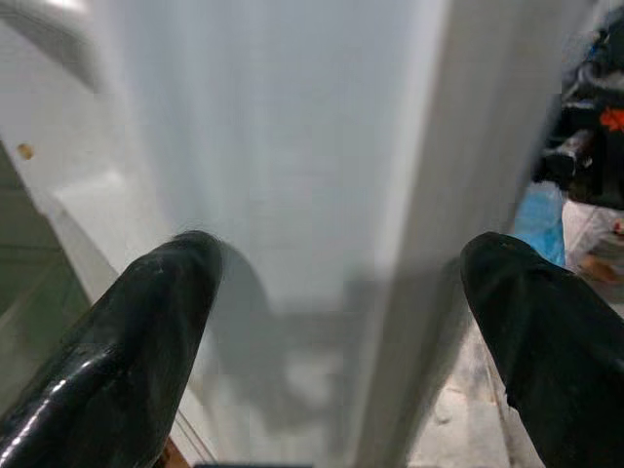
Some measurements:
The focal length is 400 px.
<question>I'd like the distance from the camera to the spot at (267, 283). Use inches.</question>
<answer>4.5 inches, roughly.</answer>
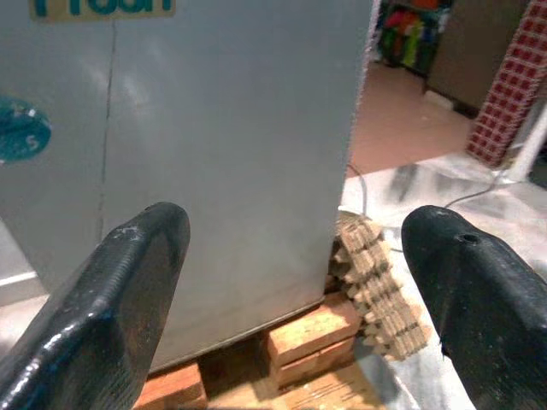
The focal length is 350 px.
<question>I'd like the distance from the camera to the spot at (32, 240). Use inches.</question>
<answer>14.8 inches, roughly.</answer>
